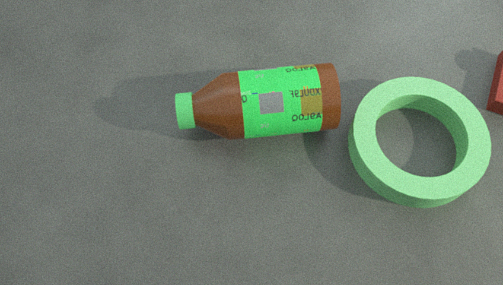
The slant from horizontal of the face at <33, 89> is 0 deg.
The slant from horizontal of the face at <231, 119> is 50 deg.
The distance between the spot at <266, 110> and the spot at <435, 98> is 15 centimeters.
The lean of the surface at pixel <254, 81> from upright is 80 deg.
